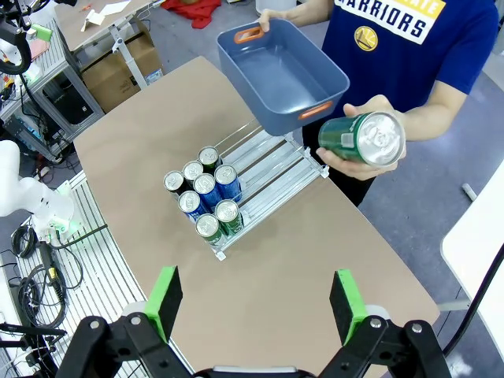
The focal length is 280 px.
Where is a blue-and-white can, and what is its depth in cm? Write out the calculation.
Position in the image: (226, 177)
Edge pixels: (217, 187), (238, 180)
Span in pixels = sqrt((238 - 217)**2 + (187 - 180)**2) = 22 px
Physical span ~ 5.1 cm
Distance from the camera = focal length * physical span / span in pixels = 280 * 5.1 / 22 = 64.9 cm
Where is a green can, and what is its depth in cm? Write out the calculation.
Position in the image: (228, 214)
Edge pixels: (221, 221), (239, 210)
Span in pixels = sqrt((239 - 221)**2 + (221 - 210)**2) = 21 px
Physical span ~ 4.6 cm
Distance from the camera = focal length * physical span / span in pixels = 280 * 4.6 / 21 = 61.3 cm
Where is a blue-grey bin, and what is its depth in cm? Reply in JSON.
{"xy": [289, 83], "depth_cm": 64.1}
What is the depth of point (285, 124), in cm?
54.1
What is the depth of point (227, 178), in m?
0.642
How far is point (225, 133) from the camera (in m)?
0.855
